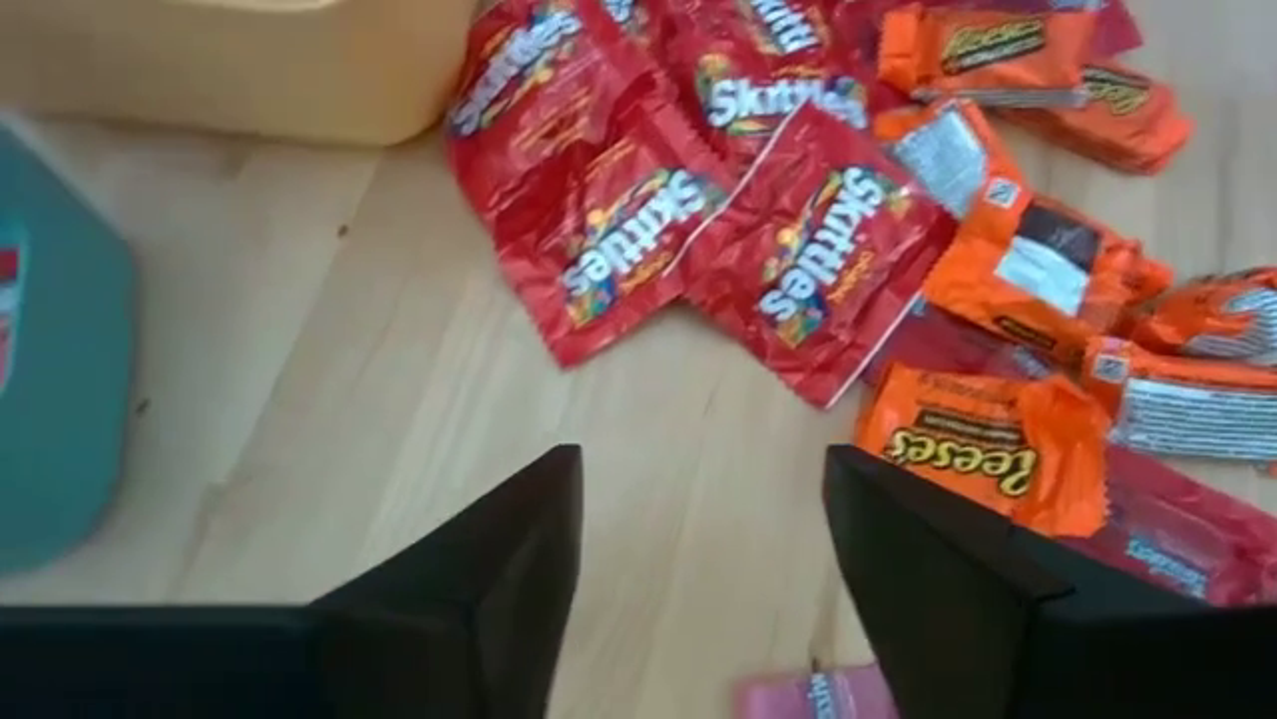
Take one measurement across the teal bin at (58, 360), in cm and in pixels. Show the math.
Real size ≈ 10.5 cm
Edges: (67, 186), (67, 550)
Size in pixels = 550 - 186 = 364 px
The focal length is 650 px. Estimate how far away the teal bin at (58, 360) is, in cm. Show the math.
Distance = focal length × real size / size in pixels = 650 × 10.5 / 364 = 18.8 cm
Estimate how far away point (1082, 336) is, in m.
0.206
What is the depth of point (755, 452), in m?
0.211
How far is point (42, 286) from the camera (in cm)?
16.9
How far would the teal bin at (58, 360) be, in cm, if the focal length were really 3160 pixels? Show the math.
Distance = focal length × real size / size in pixels = 3160 × 10.5 / 364 = 91.2 cm
